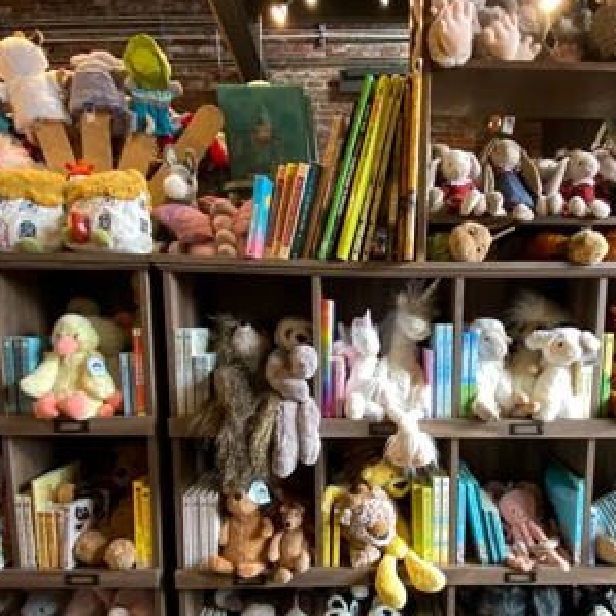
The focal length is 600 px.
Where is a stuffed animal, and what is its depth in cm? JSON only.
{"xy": [293, 396], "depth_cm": 116.6}
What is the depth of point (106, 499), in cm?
132.5
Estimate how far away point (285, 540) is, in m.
1.245
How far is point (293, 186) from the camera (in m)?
1.181
